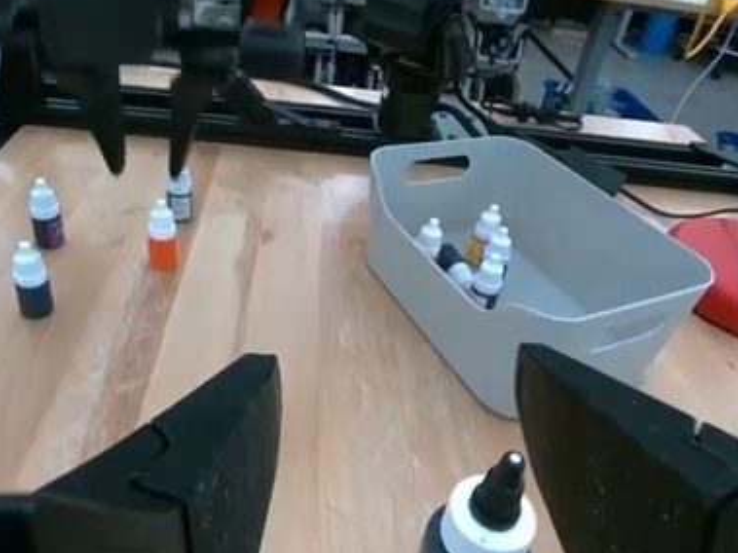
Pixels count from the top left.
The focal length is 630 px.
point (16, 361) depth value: 33.8 cm
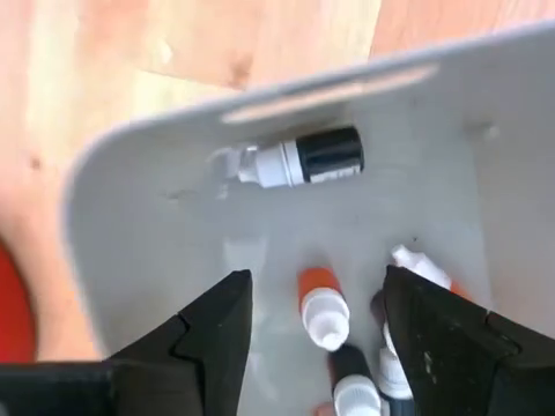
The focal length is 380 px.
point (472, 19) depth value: 15.2 cm
